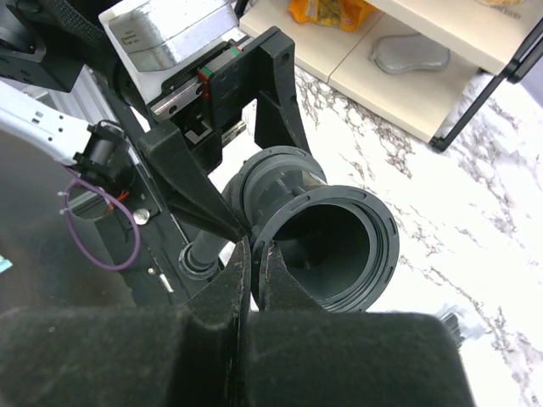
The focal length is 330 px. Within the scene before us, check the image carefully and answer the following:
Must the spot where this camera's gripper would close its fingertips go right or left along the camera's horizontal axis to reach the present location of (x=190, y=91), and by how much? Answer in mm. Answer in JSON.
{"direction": "left", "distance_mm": 40}

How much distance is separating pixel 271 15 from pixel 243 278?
0.734 meters

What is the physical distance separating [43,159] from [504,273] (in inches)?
34.51

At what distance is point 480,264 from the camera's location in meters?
0.585

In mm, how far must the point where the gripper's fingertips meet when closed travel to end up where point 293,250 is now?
34

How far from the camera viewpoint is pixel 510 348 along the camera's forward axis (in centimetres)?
54.6

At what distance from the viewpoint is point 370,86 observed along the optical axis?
65.1 centimetres

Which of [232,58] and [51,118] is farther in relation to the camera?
[51,118]

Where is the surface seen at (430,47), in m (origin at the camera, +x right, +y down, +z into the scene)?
(0.316, -0.319, 0.664)

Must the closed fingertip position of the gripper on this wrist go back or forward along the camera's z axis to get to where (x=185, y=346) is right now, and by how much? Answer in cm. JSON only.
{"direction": "back", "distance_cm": 10.9}

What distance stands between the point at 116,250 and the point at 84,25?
1.530 ft

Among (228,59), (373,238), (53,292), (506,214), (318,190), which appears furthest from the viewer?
(506,214)

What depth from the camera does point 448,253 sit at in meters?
0.590

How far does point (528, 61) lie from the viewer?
0.420 meters

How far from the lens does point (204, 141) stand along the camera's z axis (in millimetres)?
212

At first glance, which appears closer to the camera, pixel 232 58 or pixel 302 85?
pixel 232 58

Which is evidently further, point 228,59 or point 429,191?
point 429,191

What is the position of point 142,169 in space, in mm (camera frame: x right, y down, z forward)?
(-246, -68, 625)

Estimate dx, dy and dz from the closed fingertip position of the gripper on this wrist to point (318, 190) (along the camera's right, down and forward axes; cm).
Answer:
(2.4, -2.6, -1.8)

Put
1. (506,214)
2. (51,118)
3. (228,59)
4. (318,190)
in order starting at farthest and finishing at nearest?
1. (506,214)
2. (51,118)
3. (228,59)
4. (318,190)

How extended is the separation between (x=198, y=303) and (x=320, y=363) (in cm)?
5.6

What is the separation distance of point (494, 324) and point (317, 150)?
43.0 centimetres

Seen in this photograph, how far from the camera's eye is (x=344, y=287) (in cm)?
16.2

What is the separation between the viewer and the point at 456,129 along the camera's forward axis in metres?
0.603

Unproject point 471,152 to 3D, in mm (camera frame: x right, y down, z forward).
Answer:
(386, -104, 645)

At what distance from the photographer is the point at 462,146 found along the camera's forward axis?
649mm

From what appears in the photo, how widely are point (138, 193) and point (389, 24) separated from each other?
24.26 inches
